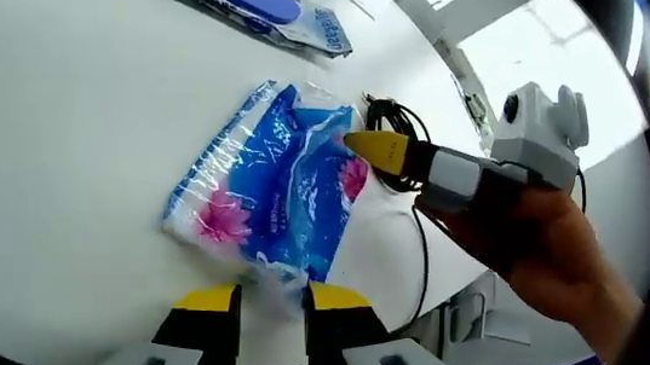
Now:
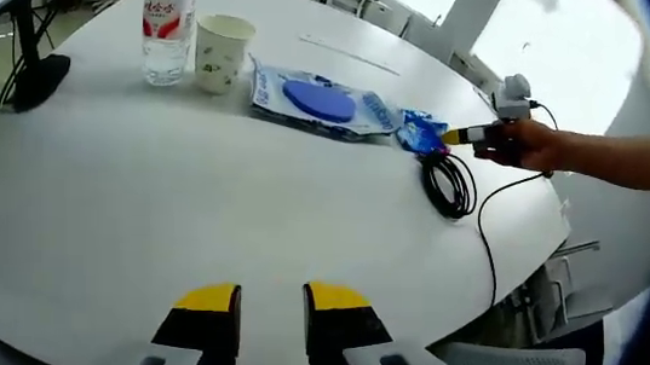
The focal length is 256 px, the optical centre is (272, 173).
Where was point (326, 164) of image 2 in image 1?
[220, 59]
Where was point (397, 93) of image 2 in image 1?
[365, 34]
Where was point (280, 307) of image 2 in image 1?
[62, 252]
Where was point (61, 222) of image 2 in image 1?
out of view
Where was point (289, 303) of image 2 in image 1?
[77, 251]
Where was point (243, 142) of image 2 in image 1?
[116, 11]
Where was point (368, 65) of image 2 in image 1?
out of view
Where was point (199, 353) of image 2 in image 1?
on the gripper
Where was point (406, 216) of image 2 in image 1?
hidden
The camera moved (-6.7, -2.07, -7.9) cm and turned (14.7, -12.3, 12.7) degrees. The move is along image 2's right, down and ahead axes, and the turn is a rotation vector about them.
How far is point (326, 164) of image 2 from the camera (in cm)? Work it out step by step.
Same point in image 1: (220, 59)
Lens distortion: too large to triangulate
Depth by eye ~ 26.5 cm
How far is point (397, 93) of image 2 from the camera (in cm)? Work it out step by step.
Same point in image 1: (365, 34)
Lens distortion: too large to triangulate
Depth by eye ~ 47.7 cm
